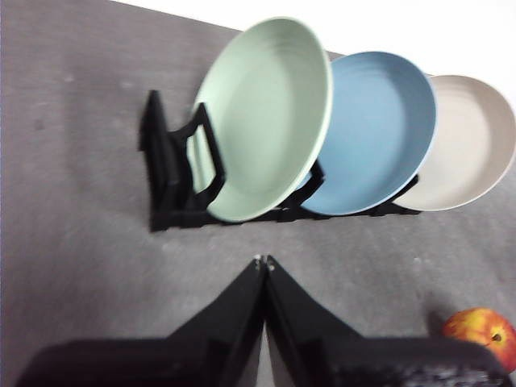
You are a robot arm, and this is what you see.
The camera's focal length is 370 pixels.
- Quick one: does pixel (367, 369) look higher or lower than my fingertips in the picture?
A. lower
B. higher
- A. lower
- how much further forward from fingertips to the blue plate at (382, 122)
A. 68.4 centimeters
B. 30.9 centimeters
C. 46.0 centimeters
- B. 30.9 centimeters
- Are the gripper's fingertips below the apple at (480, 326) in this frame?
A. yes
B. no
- B. no
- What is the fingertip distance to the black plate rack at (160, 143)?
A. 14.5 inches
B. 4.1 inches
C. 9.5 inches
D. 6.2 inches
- C. 9.5 inches
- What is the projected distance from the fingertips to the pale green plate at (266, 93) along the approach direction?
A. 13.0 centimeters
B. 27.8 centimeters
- B. 27.8 centimeters
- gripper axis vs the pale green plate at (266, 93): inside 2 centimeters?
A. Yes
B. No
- B. No
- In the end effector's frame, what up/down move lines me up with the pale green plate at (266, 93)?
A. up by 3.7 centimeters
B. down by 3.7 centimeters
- A. up by 3.7 centimeters
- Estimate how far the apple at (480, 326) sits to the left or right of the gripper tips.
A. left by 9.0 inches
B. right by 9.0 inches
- B. right by 9.0 inches
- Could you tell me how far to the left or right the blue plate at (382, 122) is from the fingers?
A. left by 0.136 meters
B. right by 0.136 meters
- B. right by 0.136 meters
